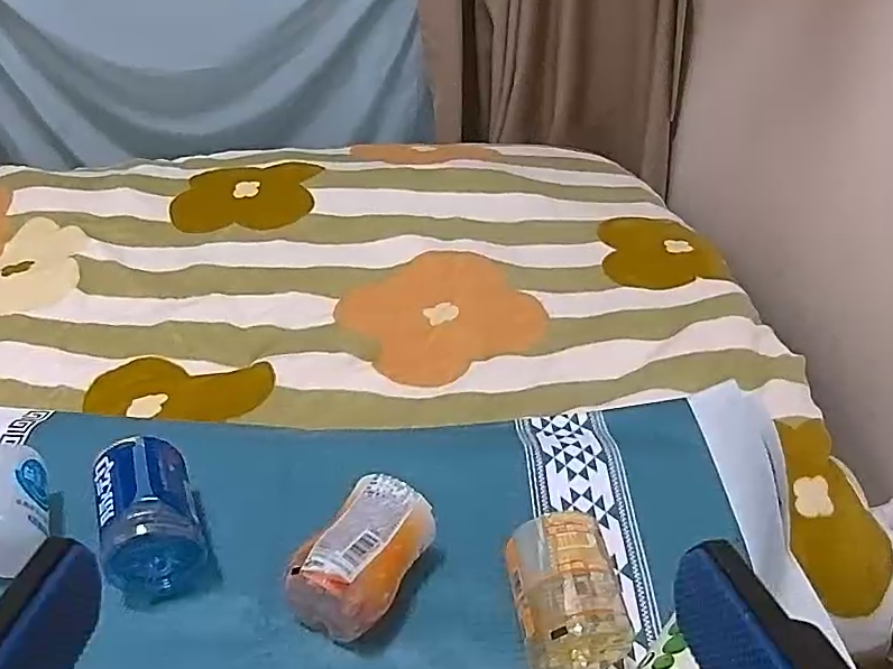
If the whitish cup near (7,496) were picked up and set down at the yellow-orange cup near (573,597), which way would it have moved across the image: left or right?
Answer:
Right.
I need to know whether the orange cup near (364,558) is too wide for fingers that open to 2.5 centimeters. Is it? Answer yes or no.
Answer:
Yes.
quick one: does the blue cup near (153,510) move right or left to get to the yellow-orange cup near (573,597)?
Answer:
Right.
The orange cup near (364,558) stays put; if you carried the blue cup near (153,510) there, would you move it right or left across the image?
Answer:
Right.
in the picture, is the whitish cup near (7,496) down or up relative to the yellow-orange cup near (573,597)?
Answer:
Up.
